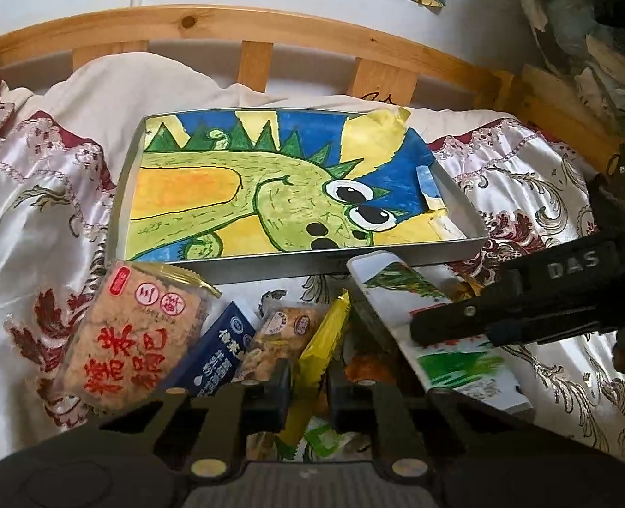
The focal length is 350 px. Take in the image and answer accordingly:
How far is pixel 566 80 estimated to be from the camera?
0.466m

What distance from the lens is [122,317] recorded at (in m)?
0.190

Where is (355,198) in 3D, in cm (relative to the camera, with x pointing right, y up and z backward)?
(4.7, 6.1, -37.3)

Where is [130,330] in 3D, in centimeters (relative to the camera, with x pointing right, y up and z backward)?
(-11.4, -4.5, -18.8)

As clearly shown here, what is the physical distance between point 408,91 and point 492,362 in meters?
0.538

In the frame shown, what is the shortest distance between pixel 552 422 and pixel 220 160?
430 millimetres

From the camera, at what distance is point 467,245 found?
31.4cm

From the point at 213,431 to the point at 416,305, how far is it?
0.161 metres

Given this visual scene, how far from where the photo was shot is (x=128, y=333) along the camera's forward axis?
0.610ft

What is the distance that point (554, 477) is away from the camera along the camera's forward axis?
0.139 ft

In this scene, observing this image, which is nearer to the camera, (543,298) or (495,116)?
(543,298)

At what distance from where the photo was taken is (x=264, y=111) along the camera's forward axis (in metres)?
0.424

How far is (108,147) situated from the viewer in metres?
0.335

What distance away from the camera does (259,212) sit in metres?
0.332

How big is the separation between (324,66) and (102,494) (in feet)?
1.941

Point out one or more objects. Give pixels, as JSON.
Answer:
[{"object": "thin yellow packet", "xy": [323, 348]}]

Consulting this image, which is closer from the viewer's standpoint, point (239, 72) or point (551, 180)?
point (551, 180)

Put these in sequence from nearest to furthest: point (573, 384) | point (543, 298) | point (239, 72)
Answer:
1. point (543, 298)
2. point (573, 384)
3. point (239, 72)
